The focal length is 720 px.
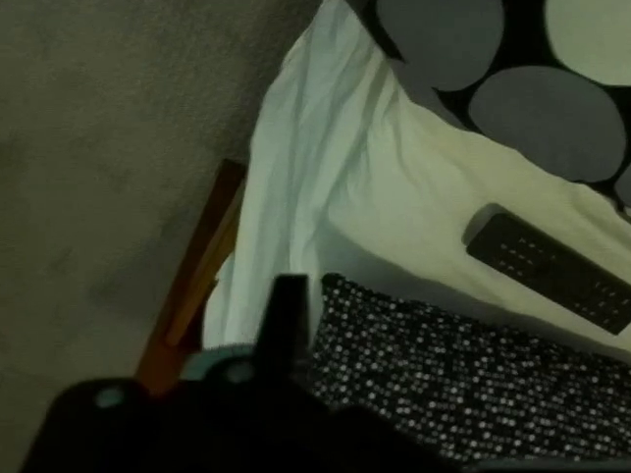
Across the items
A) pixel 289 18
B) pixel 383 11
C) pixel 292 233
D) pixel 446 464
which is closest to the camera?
pixel 446 464

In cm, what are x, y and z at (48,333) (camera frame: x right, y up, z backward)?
(-55.5, -20.2, -155.2)

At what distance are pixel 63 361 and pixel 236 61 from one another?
2.654 ft

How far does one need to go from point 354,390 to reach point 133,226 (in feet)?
3.02

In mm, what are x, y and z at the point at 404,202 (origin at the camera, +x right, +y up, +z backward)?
(75, 28, -598)

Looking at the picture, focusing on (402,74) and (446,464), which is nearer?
(446,464)

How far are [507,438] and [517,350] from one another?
3.03 inches

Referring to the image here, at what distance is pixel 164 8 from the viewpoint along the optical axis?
1133 millimetres

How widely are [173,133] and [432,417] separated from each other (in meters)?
0.85

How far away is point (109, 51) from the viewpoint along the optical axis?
1.18 metres

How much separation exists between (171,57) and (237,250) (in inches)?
22.04

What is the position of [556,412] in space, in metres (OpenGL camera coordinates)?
(0.192, -0.140, -0.561)

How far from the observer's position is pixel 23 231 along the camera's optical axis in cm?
140.0

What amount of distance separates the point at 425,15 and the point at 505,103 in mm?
80

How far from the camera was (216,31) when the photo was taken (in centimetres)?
114.8

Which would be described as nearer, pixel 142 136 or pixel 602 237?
pixel 602 237

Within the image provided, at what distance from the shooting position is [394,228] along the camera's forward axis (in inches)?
23.95

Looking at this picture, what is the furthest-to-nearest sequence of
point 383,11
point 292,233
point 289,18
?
point 289,18
point 292,233
point 383,11

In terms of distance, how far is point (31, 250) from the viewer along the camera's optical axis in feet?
4.68

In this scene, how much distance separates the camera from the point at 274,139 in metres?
0.73

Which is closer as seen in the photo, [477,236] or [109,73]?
[477,236]

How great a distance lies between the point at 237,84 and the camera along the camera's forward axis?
1.20 m

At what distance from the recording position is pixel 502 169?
0.56m
